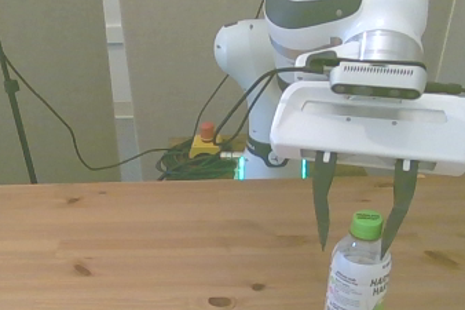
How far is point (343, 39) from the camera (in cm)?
57.7
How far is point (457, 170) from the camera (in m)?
0.527
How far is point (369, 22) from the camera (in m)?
0.557
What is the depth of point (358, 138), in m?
0.539
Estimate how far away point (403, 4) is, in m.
0.554
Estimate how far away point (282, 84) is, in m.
0.695
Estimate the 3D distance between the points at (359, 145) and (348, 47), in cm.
10.4
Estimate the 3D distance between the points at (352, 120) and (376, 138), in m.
0.031
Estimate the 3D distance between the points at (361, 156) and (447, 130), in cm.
8.4
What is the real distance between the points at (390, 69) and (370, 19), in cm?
6.5
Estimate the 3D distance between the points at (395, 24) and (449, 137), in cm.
12.9
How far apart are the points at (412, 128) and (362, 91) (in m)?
0.061
